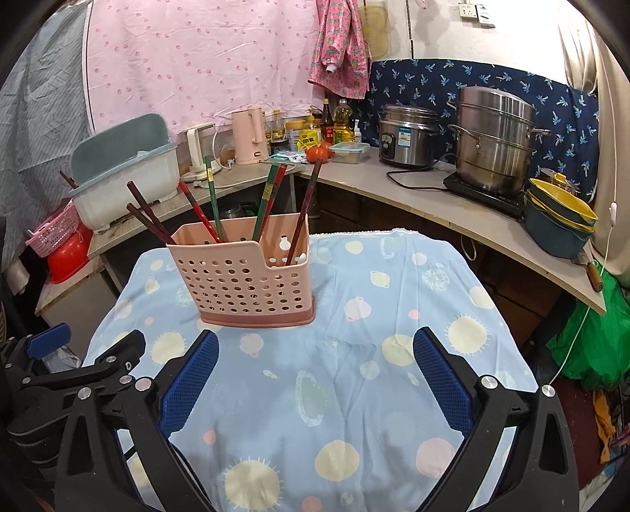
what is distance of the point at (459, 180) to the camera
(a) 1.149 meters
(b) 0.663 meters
(b) 0.663 meters
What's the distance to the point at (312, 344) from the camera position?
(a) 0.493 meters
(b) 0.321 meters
(b) 0.321 meters
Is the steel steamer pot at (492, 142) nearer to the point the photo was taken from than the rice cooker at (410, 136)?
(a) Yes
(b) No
(a) Yes
